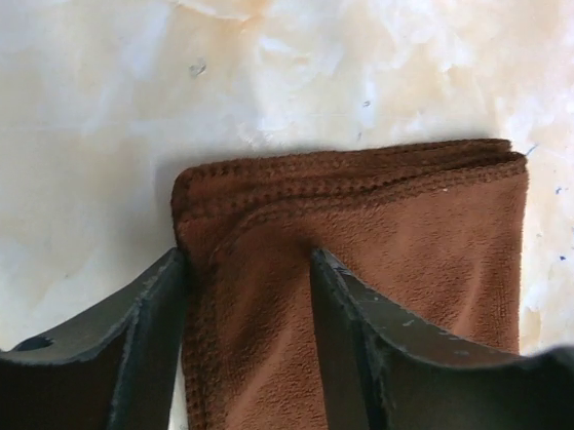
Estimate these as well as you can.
point (15, 305) range from camera = 133 millimeters
distance from camera to point (223, 134) = 150 millimeters
camera range to point (399, 215) = 171 millimeters
Distance (point (376, 334), point (27, 34)) = 124 millimeters
